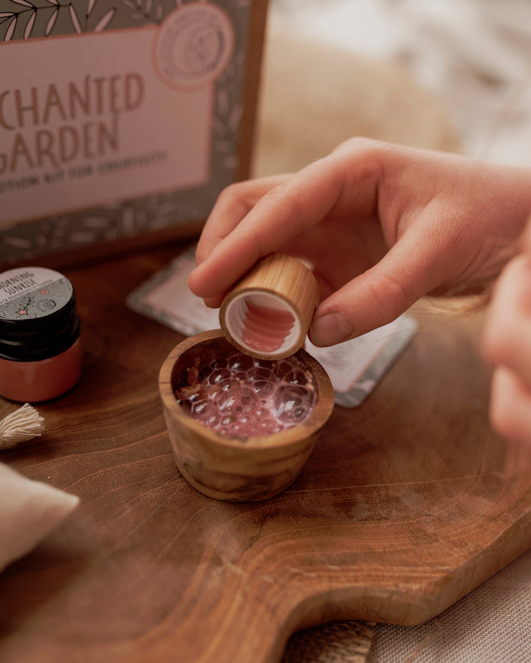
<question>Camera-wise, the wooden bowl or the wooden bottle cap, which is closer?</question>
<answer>The wooden bowl.</answer>
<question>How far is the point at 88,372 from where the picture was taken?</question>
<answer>355mm.</answer>
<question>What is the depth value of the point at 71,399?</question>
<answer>342mm.</answer>
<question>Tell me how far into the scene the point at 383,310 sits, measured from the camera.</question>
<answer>305mm.</answer>
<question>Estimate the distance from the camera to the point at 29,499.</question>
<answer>278mm.</answer>
